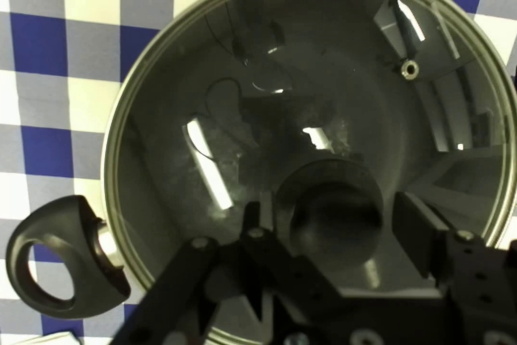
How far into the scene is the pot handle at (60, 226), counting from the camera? about 20.8 centimeters
